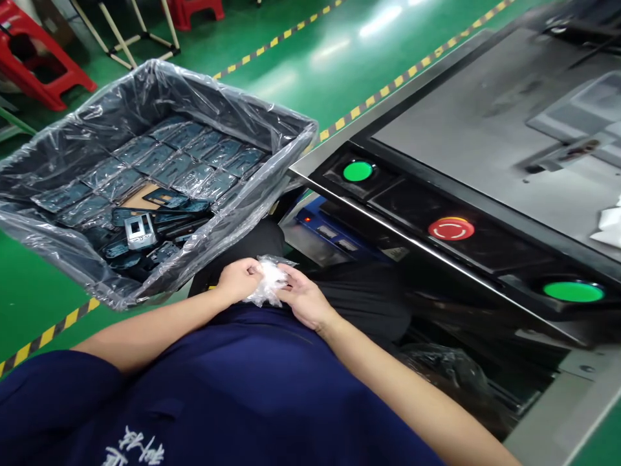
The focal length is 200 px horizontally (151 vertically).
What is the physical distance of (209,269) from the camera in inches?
15.68

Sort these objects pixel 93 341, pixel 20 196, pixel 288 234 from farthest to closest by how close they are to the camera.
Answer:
pixel 288 234 > pixel 20 196 > pixel 93 341

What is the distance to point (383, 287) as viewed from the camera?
1.734 ft

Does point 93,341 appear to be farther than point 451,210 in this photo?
No

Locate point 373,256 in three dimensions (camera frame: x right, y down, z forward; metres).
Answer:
(0.209, 0.113, 0.886)

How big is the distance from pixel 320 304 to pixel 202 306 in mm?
186

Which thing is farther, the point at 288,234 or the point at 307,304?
the point at 288,234

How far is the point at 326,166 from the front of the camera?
35.2 centimetres

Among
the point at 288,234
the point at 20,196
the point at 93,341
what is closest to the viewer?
the point at 93,341

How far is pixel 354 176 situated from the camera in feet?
1.148

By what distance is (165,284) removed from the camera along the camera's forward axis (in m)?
0.307

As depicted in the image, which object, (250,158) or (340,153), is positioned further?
(250,158)

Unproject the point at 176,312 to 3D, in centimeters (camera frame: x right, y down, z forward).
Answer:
(-18.7, 15.6, 25.1)

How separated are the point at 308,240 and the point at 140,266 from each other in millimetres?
696

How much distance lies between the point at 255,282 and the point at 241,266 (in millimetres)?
44

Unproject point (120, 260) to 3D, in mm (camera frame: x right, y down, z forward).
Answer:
(-418, 86, 348)

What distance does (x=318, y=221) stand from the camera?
85.7 centimetres

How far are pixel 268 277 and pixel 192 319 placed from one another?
0.554ft

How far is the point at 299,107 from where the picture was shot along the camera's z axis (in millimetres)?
1506

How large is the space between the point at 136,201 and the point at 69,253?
0.907 ft

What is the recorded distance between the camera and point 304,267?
109.8cm

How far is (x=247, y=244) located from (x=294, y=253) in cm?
63.9

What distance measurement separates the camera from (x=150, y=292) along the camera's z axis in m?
0.281
